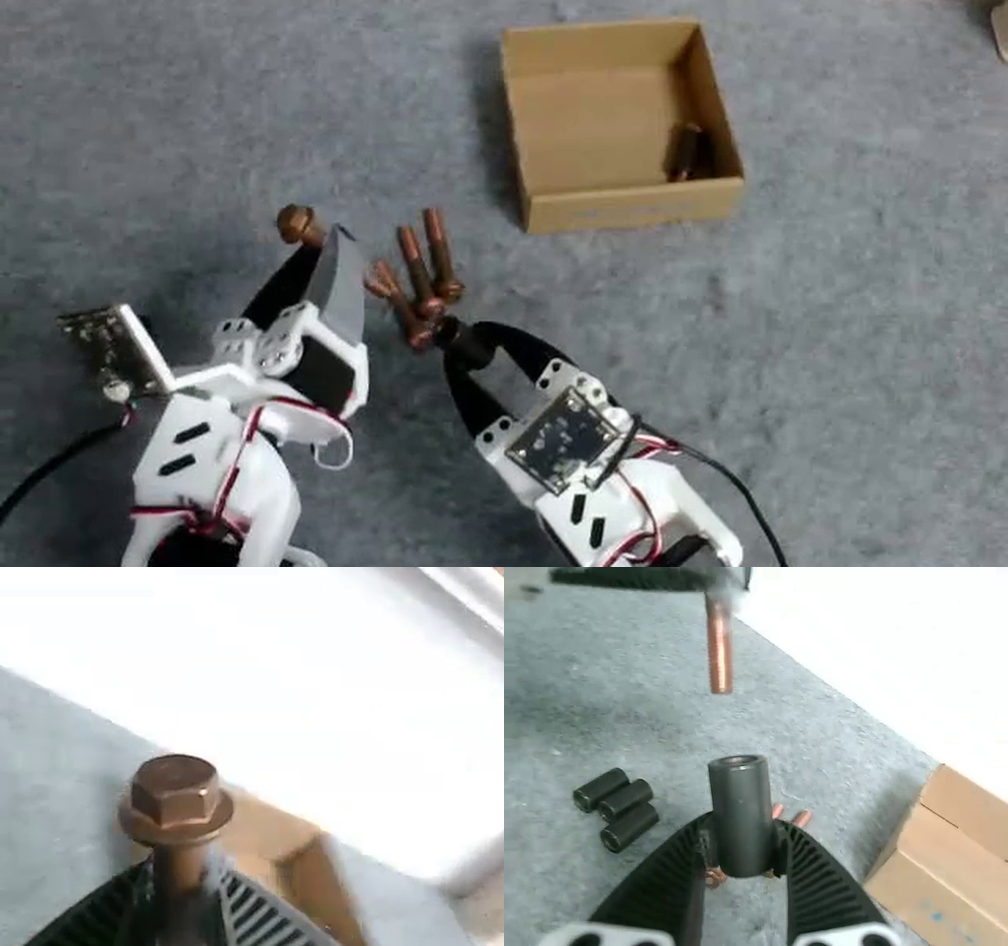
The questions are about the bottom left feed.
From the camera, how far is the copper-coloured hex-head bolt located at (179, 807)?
10.6cm
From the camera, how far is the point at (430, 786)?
60.6cm
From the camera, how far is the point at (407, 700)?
54.5cm
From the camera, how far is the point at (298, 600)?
47.5cm
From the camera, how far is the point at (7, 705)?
44.2cm
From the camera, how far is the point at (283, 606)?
47.5cm
